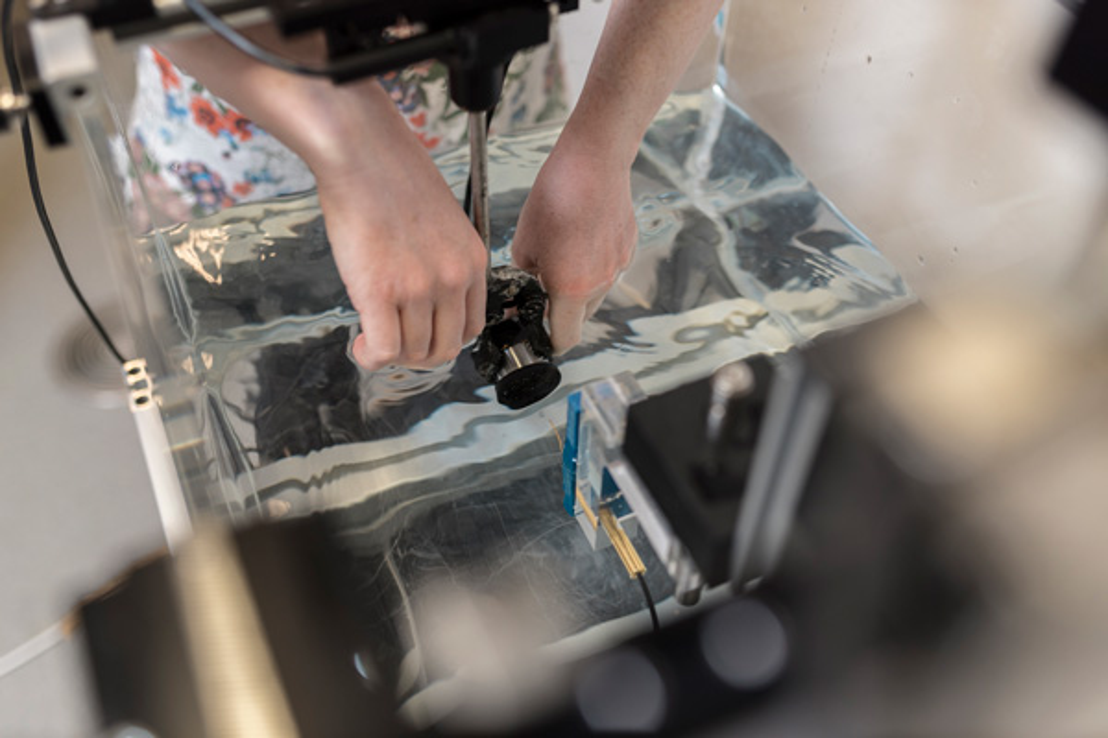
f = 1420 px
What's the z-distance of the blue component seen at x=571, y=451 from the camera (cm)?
It's 76.0 cm away.
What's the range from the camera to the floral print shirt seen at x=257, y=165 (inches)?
Estimated at 37.8 in.
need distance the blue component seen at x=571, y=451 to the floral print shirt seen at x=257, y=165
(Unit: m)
~0.342 m
